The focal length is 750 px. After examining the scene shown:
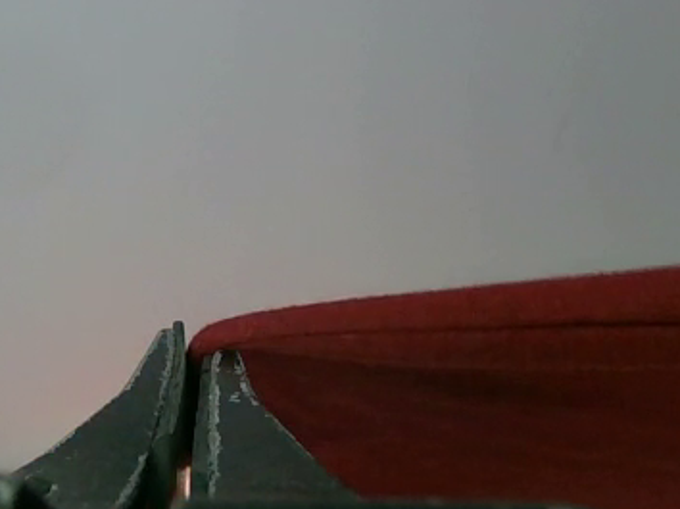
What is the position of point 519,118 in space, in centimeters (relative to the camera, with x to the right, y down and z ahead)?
(6.1, -4.7, 27.0)

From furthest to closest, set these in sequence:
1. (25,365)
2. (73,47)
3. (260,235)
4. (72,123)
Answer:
1. (25,365)
2. (260,235)
3. (72,123)
4. (73,47)

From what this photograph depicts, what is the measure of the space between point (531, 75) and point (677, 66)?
47mm

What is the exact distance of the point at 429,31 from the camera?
237mm

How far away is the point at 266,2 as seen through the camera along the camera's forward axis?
0.22m

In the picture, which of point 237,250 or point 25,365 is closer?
point 237,250

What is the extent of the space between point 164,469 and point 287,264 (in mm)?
237

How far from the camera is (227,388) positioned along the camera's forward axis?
0.11m

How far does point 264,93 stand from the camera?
0.25 m

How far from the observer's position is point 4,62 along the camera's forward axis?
22.2 centimetres

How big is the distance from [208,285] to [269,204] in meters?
0.06

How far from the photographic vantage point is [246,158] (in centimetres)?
26.8

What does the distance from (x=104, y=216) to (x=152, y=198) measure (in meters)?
0.02

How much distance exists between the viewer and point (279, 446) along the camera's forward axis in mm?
90

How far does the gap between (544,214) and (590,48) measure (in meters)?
0.08

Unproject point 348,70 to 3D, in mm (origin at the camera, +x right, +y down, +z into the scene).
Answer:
(2, -59, 244)

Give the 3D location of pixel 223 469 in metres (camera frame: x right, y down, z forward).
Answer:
(-0.013, 0.023, 0.080)

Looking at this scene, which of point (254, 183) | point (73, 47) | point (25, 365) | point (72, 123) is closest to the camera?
point (73, 47)

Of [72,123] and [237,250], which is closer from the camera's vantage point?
[72,123]

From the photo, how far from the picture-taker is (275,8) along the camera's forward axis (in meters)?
0.22

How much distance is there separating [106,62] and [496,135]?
0.447 ft

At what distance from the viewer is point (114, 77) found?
0.766 feet

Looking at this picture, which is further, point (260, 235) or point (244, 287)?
point (244, 287)
